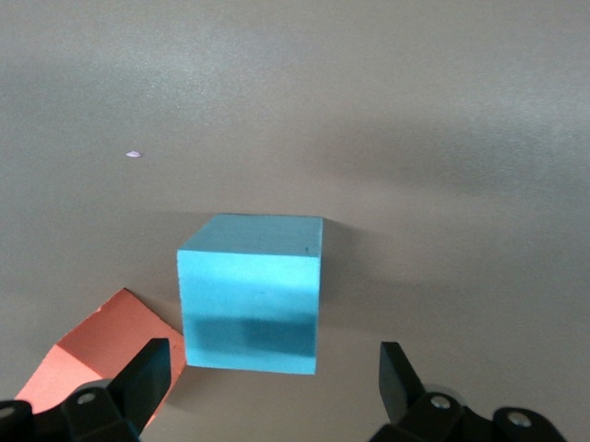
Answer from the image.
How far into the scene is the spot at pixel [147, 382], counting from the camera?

Around 12.9cm.

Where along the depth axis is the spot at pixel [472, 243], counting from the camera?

Looks like 19.9cm.

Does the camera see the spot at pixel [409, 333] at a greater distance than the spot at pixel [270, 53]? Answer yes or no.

yes

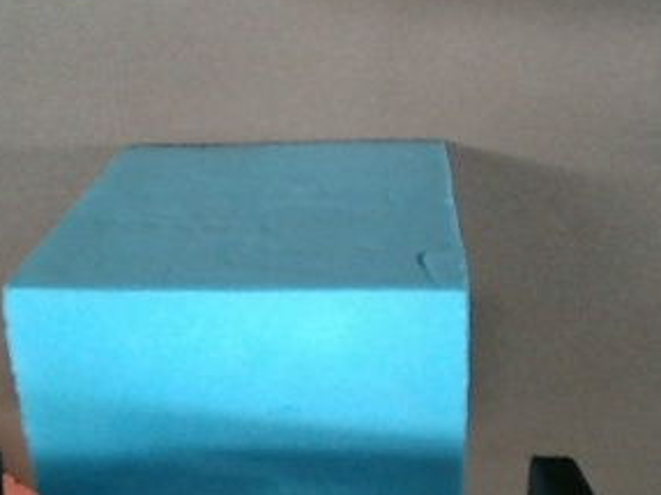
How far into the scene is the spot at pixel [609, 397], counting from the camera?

Around 18.7cm.

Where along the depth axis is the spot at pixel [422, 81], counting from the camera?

Looks like 16.2cm.

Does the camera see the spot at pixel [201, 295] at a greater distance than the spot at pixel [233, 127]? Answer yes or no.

no

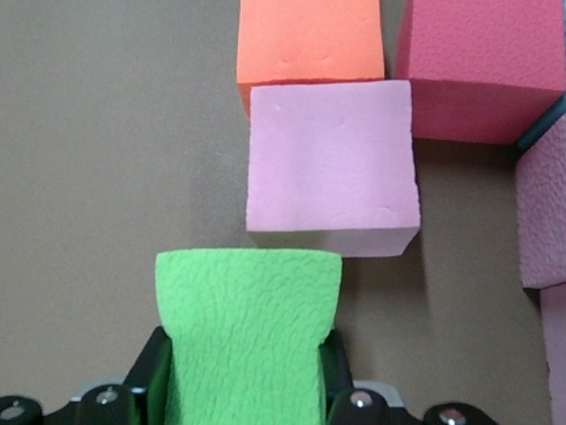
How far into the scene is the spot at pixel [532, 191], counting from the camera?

Around 22.1cm.

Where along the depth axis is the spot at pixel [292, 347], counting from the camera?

Looks like 15.2cm.

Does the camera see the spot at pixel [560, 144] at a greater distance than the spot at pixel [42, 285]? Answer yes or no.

no

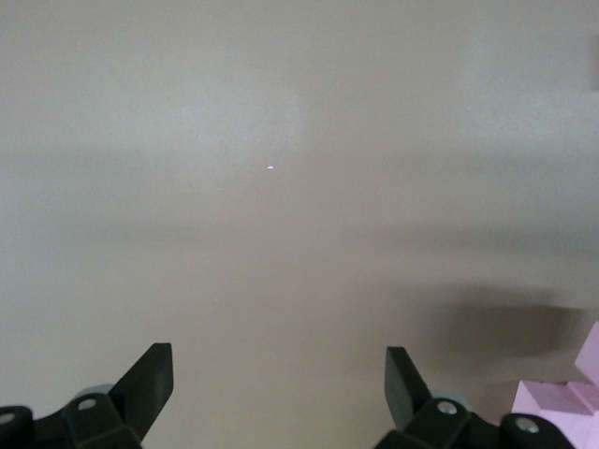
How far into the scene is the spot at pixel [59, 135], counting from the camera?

Around 51.8cm.

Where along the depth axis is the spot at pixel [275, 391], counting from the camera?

Looks like 57.3cm.

